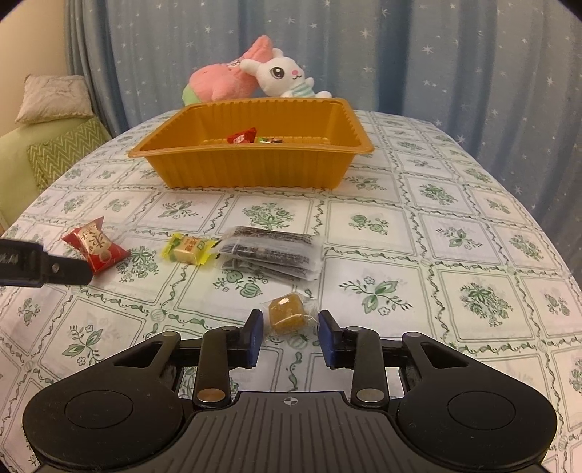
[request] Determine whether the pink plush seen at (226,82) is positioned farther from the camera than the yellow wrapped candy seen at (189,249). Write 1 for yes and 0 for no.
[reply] 1
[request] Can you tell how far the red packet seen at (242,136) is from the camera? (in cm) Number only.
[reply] 34.9
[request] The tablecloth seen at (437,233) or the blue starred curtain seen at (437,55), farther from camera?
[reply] blue starred curtain
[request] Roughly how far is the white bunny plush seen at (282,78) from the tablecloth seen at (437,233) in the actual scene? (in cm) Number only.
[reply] 42.6
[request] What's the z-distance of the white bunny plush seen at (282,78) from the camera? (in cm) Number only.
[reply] 46.5
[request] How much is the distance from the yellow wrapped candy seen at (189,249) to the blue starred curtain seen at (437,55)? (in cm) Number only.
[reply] 79.3
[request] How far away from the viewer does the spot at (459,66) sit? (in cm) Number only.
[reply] 51.6
